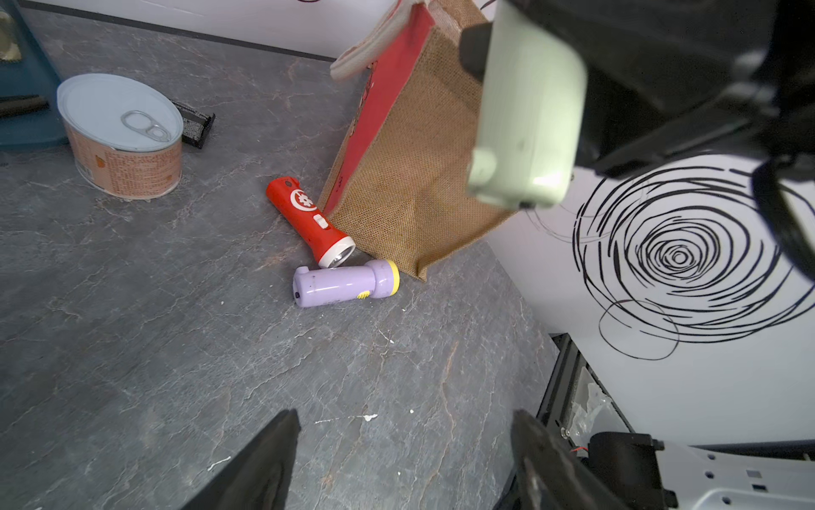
From this vantage point, how far off is the lilac flashlight at (344, 283)? Answer in millimetres.
Answer: 316
How far should you strafe to line up with the lilac flashlight at (344, 283)? Answer in millimetres. Use signs: + is left.
Answer: +66
Gripper needs to go left or right to reach the red flashlight at (308, 221)?
Answer: left
How far should I advance the hand so its fingertips are level with the red flashlight at (308, 221)? Answer in millimetres.
Answer: 247
